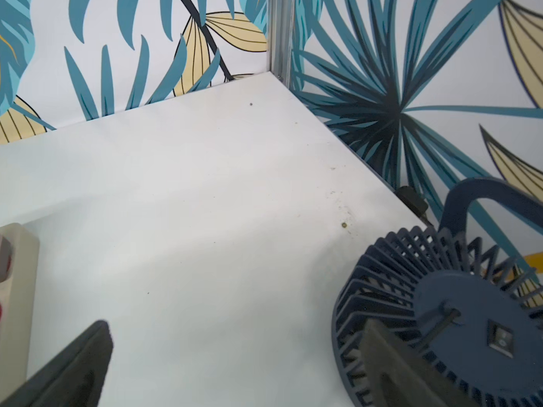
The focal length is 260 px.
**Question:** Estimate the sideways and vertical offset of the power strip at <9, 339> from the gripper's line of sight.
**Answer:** Move 17.4 centimetres to the left and 9.9 centimetres down.

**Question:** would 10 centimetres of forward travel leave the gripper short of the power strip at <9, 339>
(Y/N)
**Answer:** N.

